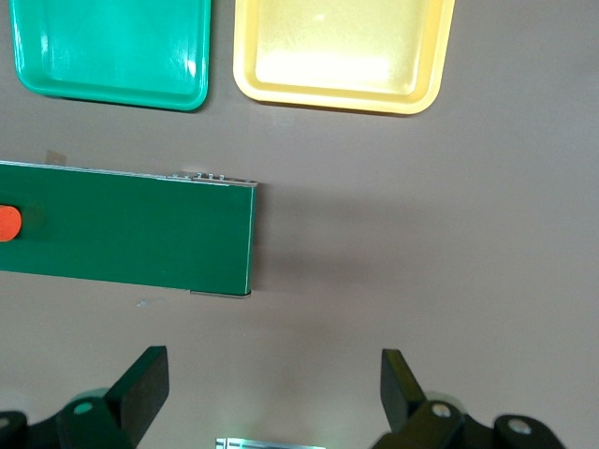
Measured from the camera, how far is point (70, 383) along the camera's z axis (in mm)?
622

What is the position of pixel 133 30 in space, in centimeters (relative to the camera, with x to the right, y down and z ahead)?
(-22.4, -26.0, 47.6)

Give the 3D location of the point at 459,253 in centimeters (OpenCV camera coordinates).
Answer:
(23.5, 4.2, 54.0)

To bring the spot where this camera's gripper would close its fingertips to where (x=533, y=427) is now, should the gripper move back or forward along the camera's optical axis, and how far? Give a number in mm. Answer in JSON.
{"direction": "back", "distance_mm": 70}

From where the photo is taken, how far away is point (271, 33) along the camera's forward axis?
47.1cm

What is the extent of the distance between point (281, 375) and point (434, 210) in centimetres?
36.3

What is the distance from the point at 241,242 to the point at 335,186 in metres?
0.156

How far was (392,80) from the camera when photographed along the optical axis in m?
0.481

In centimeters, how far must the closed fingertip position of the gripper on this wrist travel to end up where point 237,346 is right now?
46.0

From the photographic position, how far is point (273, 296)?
1.863ft

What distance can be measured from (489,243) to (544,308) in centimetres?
14.4

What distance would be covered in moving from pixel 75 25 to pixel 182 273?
0.359m

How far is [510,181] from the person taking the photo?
1.676ft

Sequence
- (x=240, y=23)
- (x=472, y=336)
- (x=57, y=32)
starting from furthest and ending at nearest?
(x=472, y=336), (x=57, y=32), (x=240, y=23)

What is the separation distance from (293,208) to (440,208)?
21.3 centimetres

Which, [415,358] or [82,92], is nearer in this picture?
[82,92]

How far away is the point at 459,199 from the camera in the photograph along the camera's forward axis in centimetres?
52.0

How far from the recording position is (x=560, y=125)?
489 millimetres

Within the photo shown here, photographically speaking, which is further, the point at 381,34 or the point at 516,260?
the point at 516,260

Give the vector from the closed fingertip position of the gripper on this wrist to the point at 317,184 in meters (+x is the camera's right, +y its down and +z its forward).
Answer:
(0.034, -0.119, 0.358)

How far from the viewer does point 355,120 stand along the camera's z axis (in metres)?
0.497

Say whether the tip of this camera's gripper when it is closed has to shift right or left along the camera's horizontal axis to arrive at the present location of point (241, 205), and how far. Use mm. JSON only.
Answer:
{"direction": "left", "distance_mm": 66}

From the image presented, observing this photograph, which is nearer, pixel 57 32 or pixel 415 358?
pixel 57 32

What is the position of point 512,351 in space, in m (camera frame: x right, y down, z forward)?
(0.339, 0.202, 0.579)

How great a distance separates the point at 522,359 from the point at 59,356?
0.770 meters

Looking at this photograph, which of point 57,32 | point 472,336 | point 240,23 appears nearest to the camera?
point 240,23

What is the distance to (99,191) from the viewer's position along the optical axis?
46.3cm
